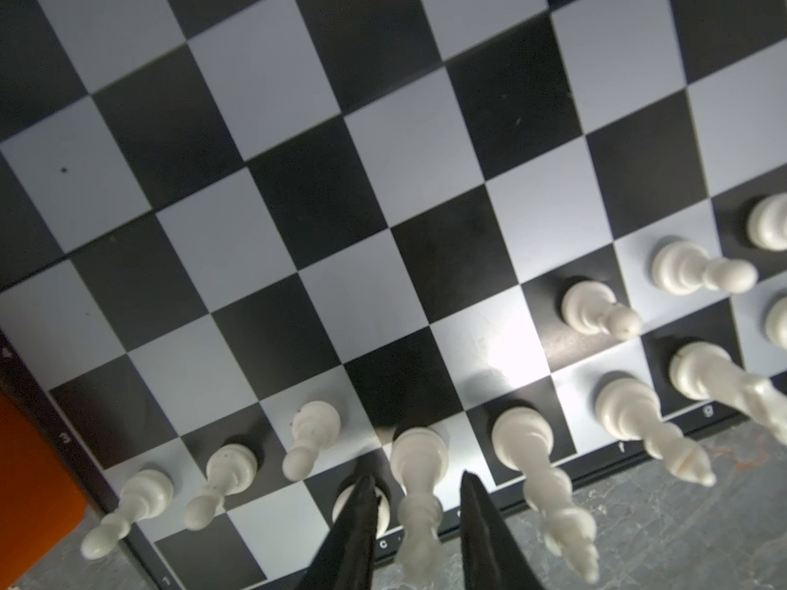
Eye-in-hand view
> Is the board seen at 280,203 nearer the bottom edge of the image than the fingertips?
no
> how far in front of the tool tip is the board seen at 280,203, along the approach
4.1 centimeters
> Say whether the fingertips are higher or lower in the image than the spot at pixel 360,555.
higher
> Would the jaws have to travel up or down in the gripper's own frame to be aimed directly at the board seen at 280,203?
up
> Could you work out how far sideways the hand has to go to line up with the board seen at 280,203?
4.1 centimeters left
